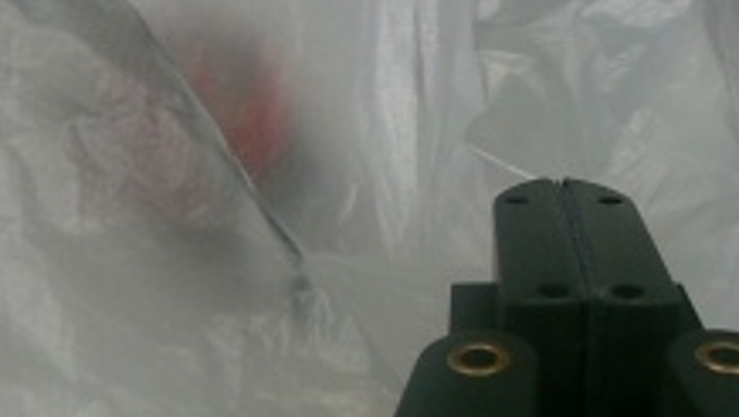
Measured from the camera, the surface at column 1, row 269 is 265 mm away.
Straight-line distance, the surface at column 523, row 398 to the surface at column 235, row 120: 231 mm.
The depth of the surface at column 422, row 225 is 264 mm.
